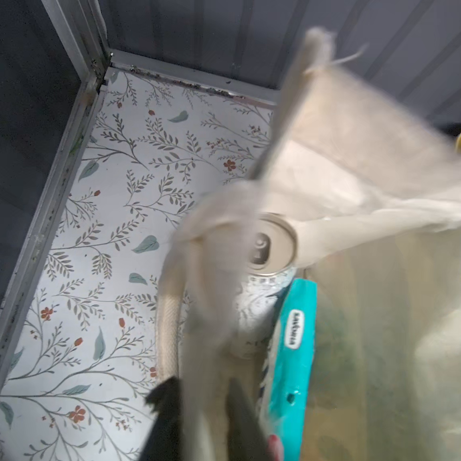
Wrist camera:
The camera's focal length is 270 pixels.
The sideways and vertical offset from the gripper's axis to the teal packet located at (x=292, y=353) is 2 inches to the right and 2 inches down.
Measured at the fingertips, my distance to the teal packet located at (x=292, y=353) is 4 inches.
